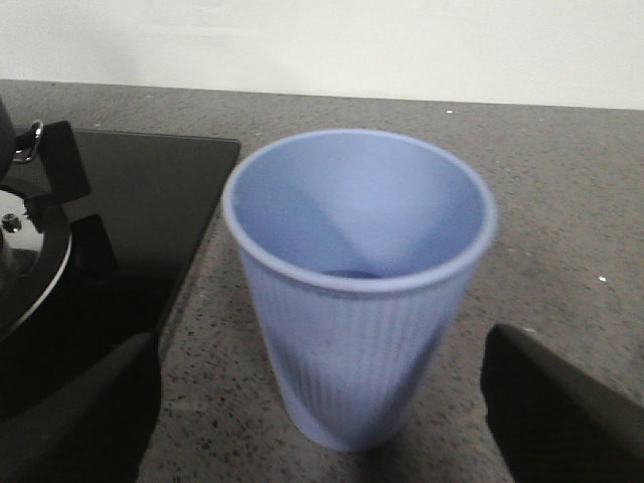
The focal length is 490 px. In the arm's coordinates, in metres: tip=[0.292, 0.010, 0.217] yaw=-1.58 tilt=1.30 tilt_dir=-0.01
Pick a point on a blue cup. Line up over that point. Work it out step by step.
Blue cup: pixel (356, 291)
Going straight down, the gripper lands: below the image
Gap right in the image ≈ 0.007 m
Gap up in the image ≈ 0.017 m
Image right, in the arm's axes = (cos(yaw), sin(yaw)) = (cos(-1.58), sin(-1.58)) = (-0.009, -1.000)
Image up, in the arm's axes = (-sin(yaw), cos(yaw)) = (1.000, -0.009)
Move = gap right × image right + gap up × image up = 0.007 × (-0.009, -1.000) + 0.017 × (1.000, -0.009) = (0.017, -0.007) m
New position = tip + move = (0.292, 0.010) + (0.017, -0.007) = (0.309, 0.003) m
Length of the move = √(0.017² + (-0.007)²) = 0.018 m
Lined up already (within 0.02 m)? 0.018 < 0.02, so yes
